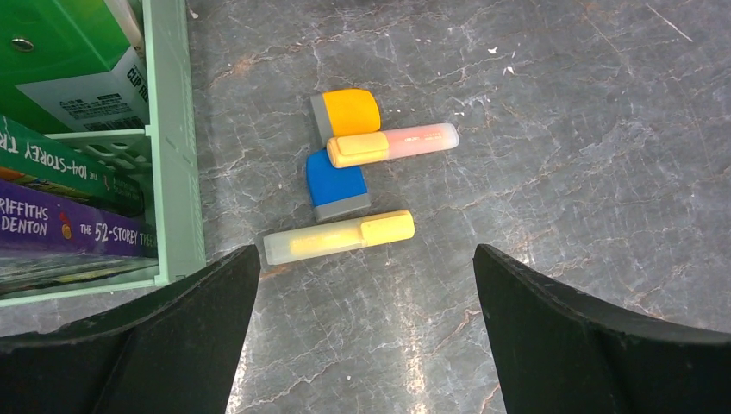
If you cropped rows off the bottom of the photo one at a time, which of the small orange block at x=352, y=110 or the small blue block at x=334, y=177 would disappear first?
the small blue block
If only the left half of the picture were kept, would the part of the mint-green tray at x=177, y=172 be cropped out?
no
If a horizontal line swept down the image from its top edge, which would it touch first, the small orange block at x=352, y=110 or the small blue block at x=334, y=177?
the small orange block
